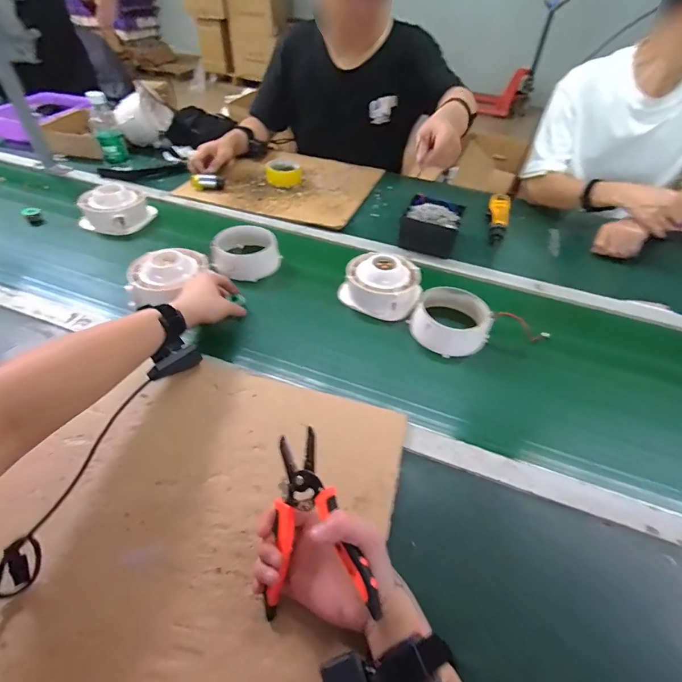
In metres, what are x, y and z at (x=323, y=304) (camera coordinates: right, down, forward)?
(-0.033, -0.067, 0.720)

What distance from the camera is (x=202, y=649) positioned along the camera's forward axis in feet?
1.141

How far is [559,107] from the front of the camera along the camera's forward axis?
960mm

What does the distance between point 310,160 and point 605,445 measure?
1.043 m

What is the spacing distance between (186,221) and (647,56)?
1109 millimetres

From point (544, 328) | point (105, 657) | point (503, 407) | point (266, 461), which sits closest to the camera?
point (105, 657)

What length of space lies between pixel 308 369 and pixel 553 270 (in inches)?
23.68

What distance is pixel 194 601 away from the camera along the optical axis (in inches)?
14.56

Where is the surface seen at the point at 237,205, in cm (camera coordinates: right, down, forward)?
(-24.6, -32.3, 93.8)

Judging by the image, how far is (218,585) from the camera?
381 millimetres

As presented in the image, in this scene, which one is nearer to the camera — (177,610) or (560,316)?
(177,610)

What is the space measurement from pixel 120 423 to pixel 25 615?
19.9 centimetres

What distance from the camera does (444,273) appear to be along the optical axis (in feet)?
2.576

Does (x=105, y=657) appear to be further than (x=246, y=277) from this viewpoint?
No

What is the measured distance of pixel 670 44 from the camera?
86.9 centimetres

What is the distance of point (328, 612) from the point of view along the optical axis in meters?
0.356

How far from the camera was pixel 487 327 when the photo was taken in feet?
2.093

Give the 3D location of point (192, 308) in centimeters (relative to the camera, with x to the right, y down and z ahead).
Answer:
(-21.4, -4.7, 56.5)

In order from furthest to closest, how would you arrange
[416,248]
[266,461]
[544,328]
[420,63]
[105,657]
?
[420,63]
[416,248]
[544,328]
[266,461]
[105,657]

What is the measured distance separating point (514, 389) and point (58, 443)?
24.82 inches

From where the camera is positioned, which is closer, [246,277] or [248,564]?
[248,564]

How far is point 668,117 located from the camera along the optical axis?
36.09 inches

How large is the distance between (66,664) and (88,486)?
16.0cm
